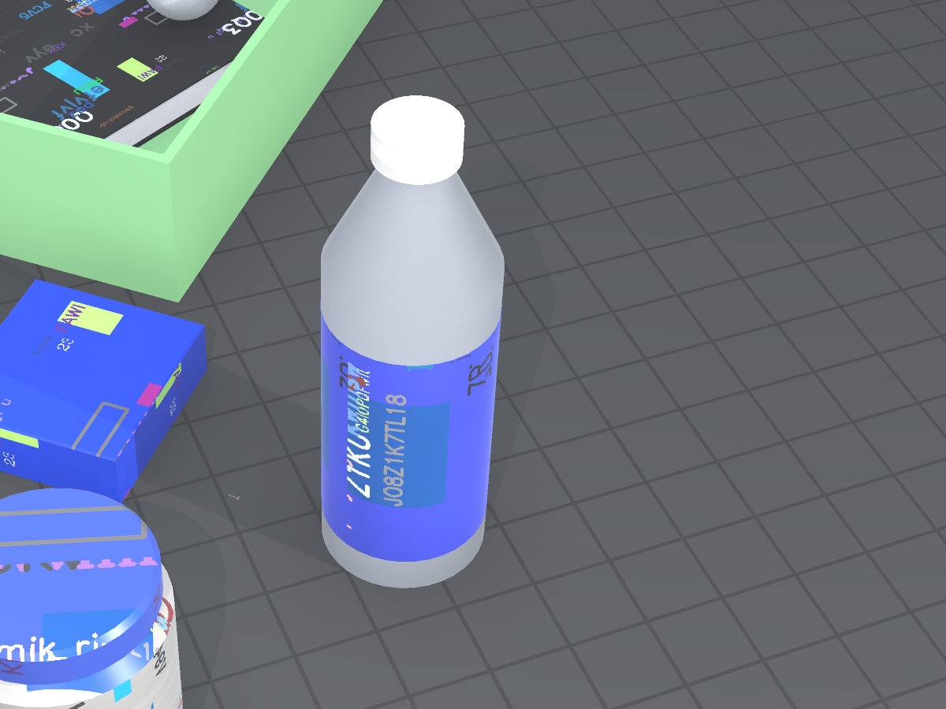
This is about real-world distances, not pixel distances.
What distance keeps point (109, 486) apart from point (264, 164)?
0.690ft

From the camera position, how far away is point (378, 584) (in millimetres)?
772

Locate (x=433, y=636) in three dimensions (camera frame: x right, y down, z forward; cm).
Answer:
(-1.4, 10.3, 75.6)

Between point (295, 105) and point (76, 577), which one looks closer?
point (76, 577)

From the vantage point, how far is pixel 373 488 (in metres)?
0.737

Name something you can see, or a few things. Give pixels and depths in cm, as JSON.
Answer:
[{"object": "box", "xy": [91, 387], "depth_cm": 80.3}]

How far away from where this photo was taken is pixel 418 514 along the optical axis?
744 mm

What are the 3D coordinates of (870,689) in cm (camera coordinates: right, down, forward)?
(14.4, 12.1, 74.7)

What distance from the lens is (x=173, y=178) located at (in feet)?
2.746

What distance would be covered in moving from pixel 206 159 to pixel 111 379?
11.4 cm

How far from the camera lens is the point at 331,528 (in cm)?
77.1

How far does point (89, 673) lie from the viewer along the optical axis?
622 mm

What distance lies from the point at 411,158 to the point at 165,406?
20.7 cm

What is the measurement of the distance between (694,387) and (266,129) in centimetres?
23.0

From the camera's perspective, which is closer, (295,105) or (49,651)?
(49,651)

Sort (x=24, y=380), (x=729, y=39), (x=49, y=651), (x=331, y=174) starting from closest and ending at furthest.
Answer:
(x=49, y=651), (x=24, y=380), (x=331, y=174), (x=729, y=39)

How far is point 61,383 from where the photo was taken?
2.638 ft

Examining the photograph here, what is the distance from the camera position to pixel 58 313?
83.3cm
